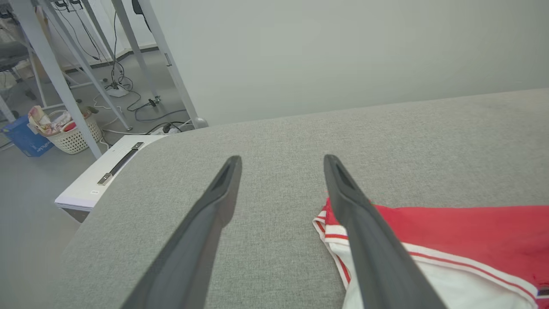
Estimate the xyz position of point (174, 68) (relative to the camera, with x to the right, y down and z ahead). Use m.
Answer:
(-0.284, -0.225, 0.596)

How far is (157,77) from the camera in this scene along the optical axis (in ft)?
6.074

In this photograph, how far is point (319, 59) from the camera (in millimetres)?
558

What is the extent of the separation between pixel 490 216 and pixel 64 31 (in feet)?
4.955

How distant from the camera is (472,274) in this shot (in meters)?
0.163

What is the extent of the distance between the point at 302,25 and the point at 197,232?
0.555m

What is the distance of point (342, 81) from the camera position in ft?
1.954

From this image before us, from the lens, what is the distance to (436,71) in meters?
0.561

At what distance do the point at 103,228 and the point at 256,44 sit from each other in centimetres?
49.9

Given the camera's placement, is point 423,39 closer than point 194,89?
Yes

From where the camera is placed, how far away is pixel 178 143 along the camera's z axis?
416 millimetres

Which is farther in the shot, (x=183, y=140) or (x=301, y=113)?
(x=301, y=113)

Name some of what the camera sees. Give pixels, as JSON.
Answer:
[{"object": "blue box", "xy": [27, 143]}]

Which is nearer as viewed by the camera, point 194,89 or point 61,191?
point 194,89

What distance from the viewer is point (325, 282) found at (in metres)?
0.190

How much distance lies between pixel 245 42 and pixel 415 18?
1.361ft

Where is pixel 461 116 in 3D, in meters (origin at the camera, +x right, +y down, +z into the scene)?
(0.322, -0.051, 0.347)

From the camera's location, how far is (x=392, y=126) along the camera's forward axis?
34.6cm
